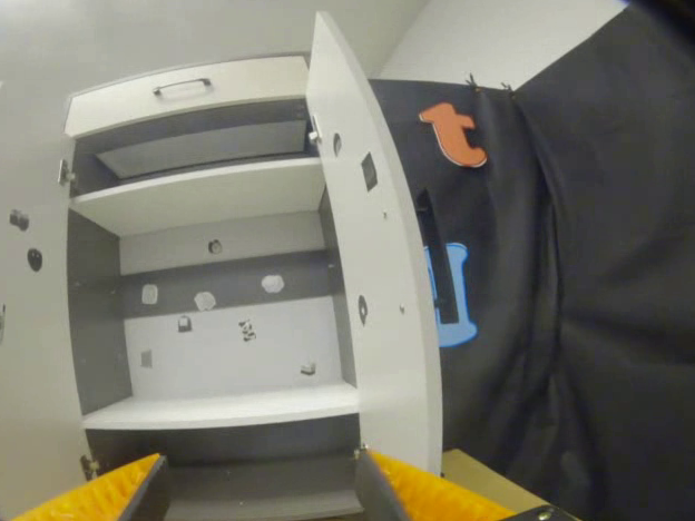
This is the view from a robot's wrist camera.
The surface at x=95, y=306 and the surface at x=257, y=313 differ in depth, and the closer of them is the surface at x=95, y=306.
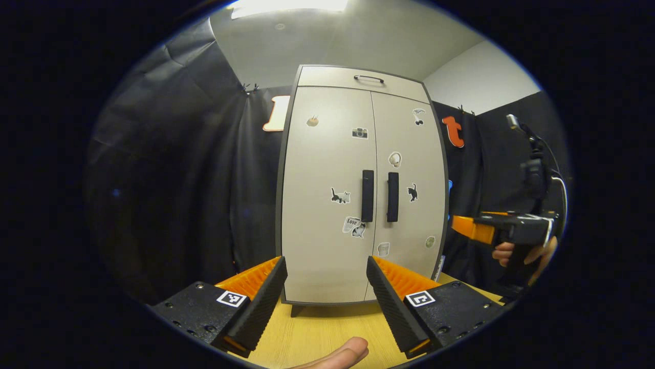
The surface at x=402, y=204 and the surface at x=206, y=169 differ in depth, and the closer of them is the surface at x=402, y=204.
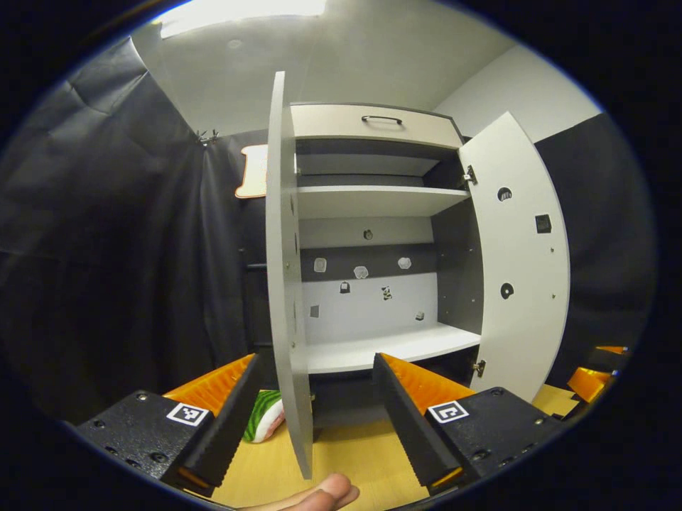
The dark handle seen at x=381, y=118 and the surface at x=184, y=293 differ in depth, and the closer of them is the dark handle seen at x=381, y=118.
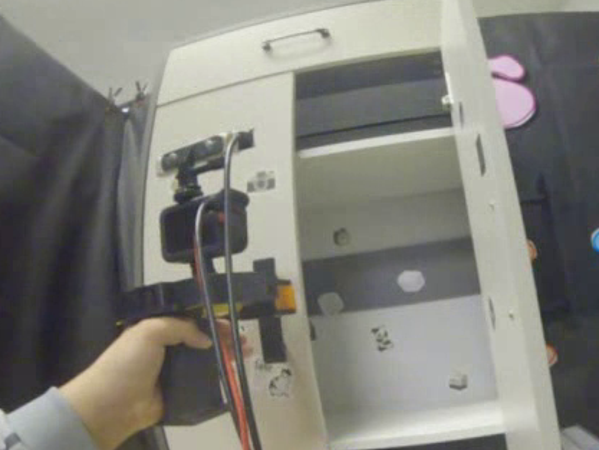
The surface at x=404, y=102 and the surface at x=171, y=337 differ in depth, and the closer of them is the surface at x=171, y=337.
